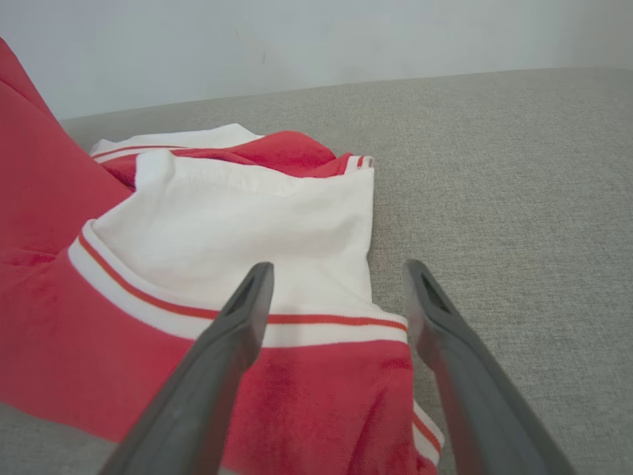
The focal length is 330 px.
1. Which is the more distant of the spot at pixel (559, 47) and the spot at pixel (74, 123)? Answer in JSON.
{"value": "spot at pixel (559, 47)"}
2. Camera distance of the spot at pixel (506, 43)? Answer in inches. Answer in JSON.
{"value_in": 19.0}
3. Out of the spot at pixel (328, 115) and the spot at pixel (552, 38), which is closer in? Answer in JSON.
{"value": "spot at pixel (328, 115)"}
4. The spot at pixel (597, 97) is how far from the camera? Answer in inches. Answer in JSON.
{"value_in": 10.6}
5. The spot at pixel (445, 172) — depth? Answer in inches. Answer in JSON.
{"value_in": 8.3}
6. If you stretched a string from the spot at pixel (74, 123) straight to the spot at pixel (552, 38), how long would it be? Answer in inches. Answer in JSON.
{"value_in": 26.0}
